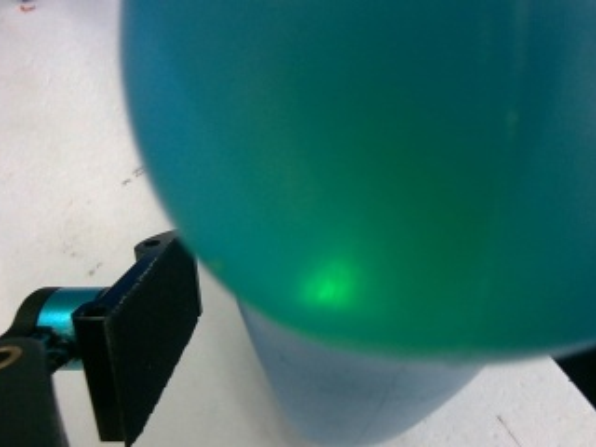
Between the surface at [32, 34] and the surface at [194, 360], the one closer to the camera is the surface at [194, 360].
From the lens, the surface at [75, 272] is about 19.4 cm away.
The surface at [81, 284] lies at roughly 19.1 cm from the camera.
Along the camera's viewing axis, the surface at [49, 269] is 19.5 cm out.
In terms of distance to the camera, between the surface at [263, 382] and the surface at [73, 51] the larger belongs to the surface at [73, 51].
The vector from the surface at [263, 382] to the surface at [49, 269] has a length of 11.6 cm.
